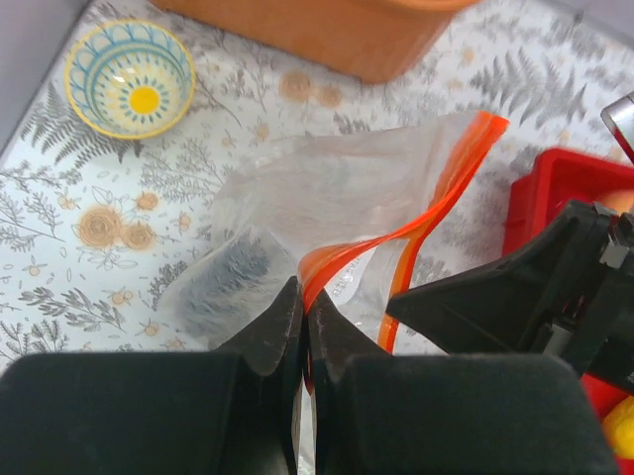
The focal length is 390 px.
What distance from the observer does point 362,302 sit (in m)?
0.427

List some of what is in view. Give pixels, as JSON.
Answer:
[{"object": "zip-top bag", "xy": [328, 189]}]

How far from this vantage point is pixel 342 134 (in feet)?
1.462

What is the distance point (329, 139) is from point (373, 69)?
8.6cm

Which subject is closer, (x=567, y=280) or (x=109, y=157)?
(x=567, y=280)

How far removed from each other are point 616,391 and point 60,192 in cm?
65.7

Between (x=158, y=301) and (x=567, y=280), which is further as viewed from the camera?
(x=158, y=301)

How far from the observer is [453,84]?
1.533ft

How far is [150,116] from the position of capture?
0.417 metres

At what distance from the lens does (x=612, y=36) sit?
0.499m

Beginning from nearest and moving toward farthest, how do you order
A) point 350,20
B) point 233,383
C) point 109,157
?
1. point 233,383
2. point 350,20
3. point 109,157

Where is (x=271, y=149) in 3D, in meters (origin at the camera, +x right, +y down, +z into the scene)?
(-0.042, -0.102, 0.434)

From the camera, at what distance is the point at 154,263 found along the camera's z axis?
0.409 metres

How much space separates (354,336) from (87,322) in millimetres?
394

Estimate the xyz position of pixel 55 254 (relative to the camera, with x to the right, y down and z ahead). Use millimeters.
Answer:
(-263, 14, 400)

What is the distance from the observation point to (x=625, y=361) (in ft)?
0.574

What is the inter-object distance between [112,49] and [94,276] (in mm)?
235

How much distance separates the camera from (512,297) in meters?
0.206
